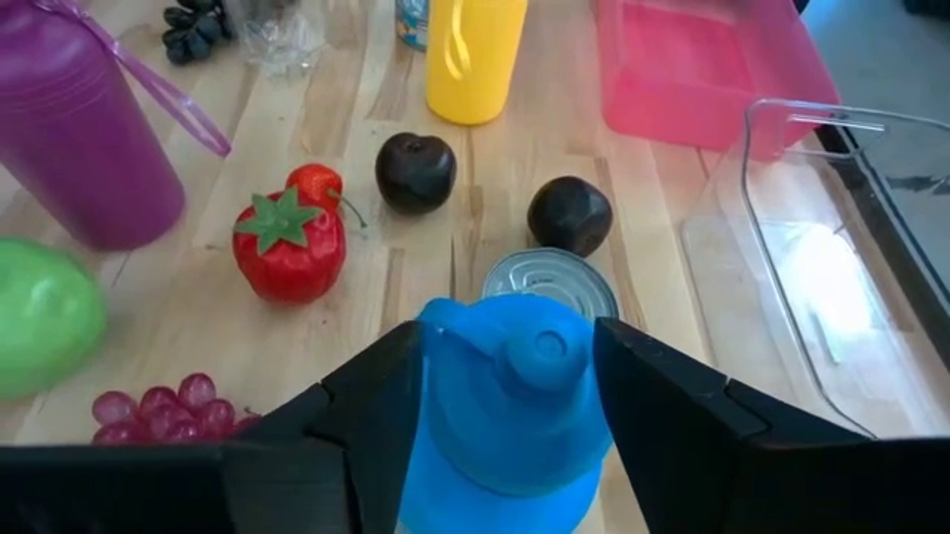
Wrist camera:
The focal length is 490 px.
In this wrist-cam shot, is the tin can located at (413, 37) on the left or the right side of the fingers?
Left!

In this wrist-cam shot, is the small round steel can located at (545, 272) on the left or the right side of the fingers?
Right!

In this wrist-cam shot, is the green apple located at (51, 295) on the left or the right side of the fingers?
Left!

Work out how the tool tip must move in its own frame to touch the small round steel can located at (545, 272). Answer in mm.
Go 36 mm to the right, 59 mm down and 194 mm forward.

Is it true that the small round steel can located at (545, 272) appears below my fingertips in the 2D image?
No.

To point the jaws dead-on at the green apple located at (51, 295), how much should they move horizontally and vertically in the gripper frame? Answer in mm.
To center the green apple located at (51, 295) on the tool axis, the gripper moves 216 mm to the left and 41 mm down.

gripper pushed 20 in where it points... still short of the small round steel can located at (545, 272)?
No

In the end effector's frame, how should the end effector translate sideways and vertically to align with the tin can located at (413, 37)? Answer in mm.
To line the gripper up with the tin can located at (413, 37) in its own frame, it should move 69 mm to the left and 96 mm up.

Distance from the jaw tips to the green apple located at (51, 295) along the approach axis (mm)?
Approximately 116 mm.

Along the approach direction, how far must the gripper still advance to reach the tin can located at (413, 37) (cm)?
About 41.5 cm along the axis.

